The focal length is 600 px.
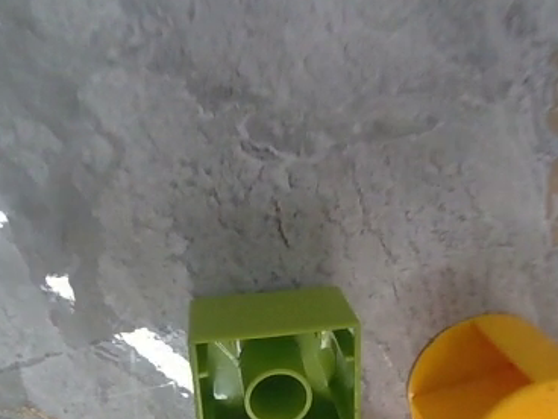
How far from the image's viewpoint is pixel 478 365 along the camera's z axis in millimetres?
129

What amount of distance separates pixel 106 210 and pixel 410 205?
63 millimetres

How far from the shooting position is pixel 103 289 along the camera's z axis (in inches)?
4.93

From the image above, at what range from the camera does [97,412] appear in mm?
132

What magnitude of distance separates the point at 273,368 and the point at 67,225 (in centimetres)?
5.0

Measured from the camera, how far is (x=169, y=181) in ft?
0.398

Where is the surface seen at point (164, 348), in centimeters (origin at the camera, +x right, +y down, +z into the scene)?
(-2.5, 3.0, 13.0)

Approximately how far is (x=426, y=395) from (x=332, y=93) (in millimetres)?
72

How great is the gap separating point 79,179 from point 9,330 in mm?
36

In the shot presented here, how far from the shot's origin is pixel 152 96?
0.117 meters

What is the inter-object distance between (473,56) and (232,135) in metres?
0.052

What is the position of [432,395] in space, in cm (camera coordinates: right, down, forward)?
(3.6, 4.3, 13.4)

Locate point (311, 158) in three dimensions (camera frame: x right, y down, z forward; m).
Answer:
(0.007, -0.010, 0.124)

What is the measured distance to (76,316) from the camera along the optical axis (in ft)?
0.413

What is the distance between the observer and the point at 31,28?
0.112 meters

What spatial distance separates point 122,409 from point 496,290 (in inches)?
3.55

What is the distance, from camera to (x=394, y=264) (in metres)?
0.131

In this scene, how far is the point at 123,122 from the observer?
11.8 centimetres
